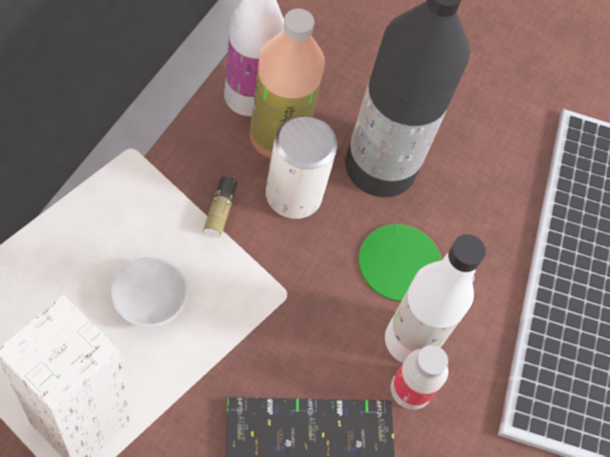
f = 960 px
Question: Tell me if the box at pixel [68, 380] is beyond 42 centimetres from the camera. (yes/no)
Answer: yes

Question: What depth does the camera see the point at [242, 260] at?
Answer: roughly 107.1 centimetres

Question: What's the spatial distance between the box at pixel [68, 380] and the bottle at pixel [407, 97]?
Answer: roughly 42.8 centimetres

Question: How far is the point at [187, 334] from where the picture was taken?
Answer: roughly 102.4 centimetres

